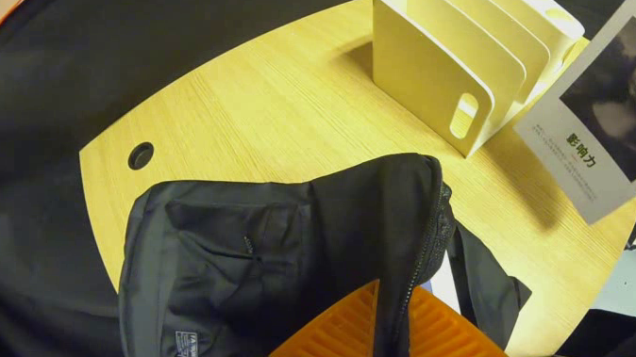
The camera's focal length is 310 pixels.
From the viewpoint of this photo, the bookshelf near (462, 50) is 14 in away.
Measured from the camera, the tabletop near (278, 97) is 19 in away.
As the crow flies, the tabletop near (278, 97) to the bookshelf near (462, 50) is 12 in.
